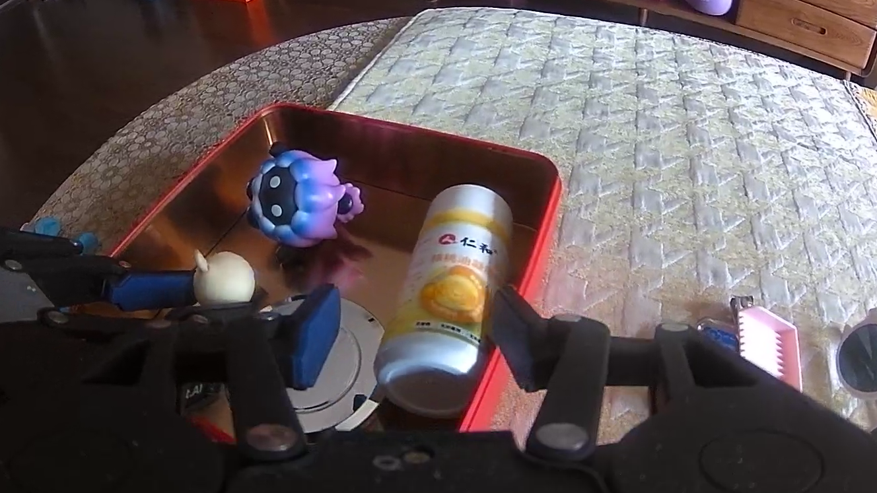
required jaw opening for the blue-purple round toy at (x=298, y=197): 2.4 inches
the quilted bed cover at (x=716, y=173) z distance from camera: 12.1 inches
